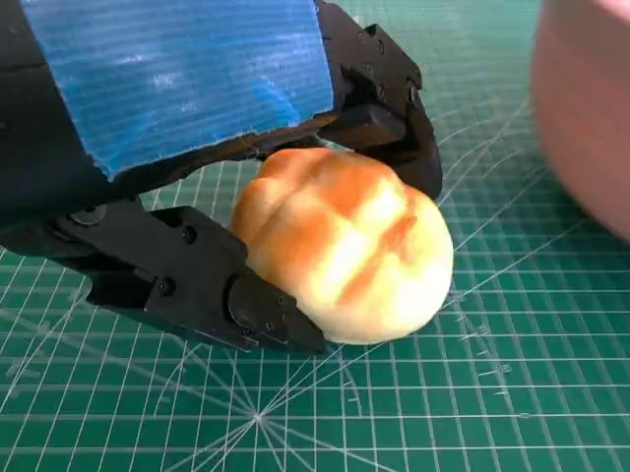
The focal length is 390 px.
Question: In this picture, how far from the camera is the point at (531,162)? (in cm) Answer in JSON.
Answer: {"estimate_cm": 21}

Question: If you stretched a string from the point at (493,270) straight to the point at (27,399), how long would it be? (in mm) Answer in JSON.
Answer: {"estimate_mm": 183}

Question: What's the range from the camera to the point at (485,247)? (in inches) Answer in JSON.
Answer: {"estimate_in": 7}

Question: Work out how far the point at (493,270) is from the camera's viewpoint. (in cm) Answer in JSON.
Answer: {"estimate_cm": 17}

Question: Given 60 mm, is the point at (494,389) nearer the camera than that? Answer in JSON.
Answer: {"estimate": false}

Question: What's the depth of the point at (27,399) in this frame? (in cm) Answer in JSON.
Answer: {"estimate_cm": 13}

